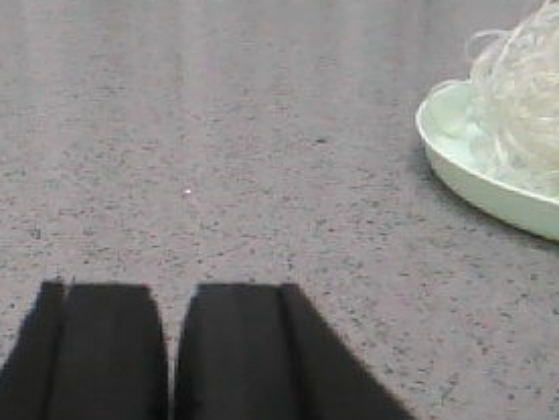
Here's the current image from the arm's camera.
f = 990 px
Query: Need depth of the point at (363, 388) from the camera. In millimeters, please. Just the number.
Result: 94
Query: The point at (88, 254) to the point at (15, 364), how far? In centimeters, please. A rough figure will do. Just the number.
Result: 27
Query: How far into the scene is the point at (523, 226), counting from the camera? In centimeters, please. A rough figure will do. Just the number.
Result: 39
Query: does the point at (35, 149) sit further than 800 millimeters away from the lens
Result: No
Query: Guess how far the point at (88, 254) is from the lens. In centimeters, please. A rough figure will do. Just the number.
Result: 36
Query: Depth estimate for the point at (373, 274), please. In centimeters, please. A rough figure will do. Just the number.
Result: 36
